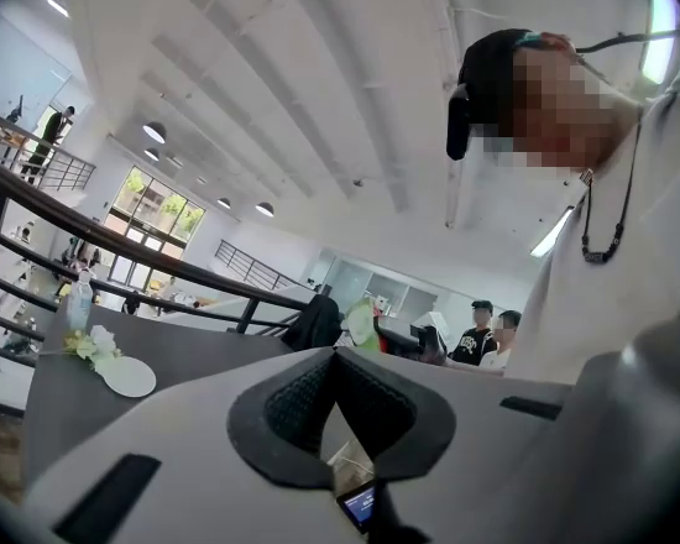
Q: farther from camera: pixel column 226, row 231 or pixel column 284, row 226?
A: Pixel column 226, row 231.
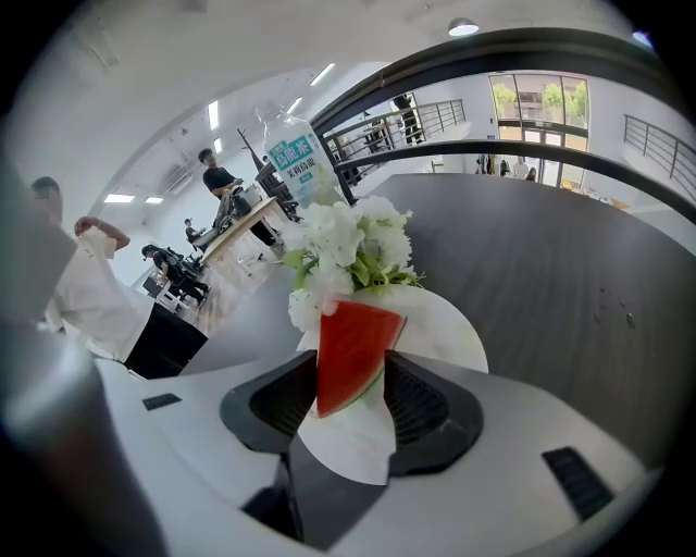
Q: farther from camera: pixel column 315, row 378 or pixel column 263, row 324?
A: Pixel column 263, row 324.
